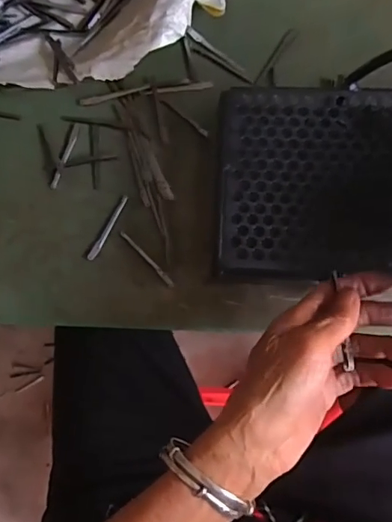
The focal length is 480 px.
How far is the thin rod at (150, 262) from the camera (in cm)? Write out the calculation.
Opposite edges: (121, 230), (173, 286)
Physical size ≈ 6.9 cm
Apparent size = √((173 − 121)² + (286 − 230)²) = 76 px
Depth = focal length × physical size ÷ apparent size = 480 × 6.9 ÷ 76 = 43.6 cm
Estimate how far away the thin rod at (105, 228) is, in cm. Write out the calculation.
Opposite edges: (126, 195), (89, 260)
Physical size ≈ 6.8 cm
Apparent size = √((126 − 89)² + (260 − 195)²) = 75 px
Depth = focal length × physical size ÷ apparent size = 480 × 6.8 ÷ 75 = 43.5 cm
